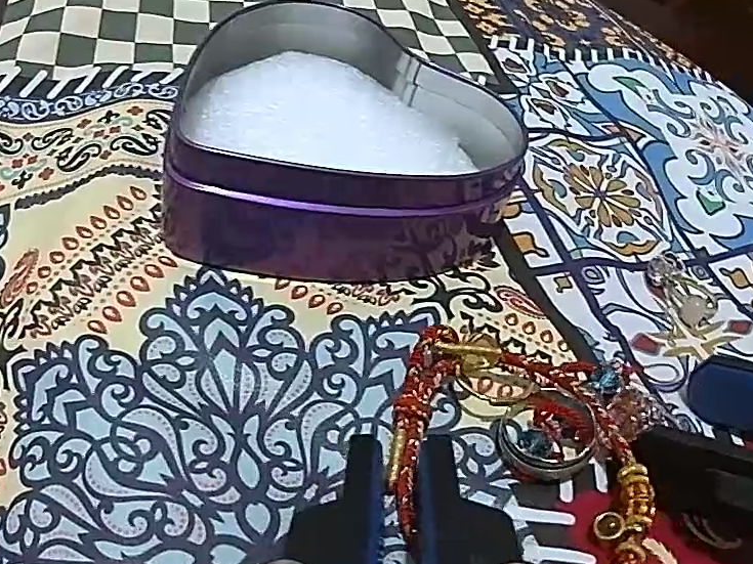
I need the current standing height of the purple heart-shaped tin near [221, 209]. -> About 0.028 m
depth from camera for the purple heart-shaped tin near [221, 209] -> About 0.142 m
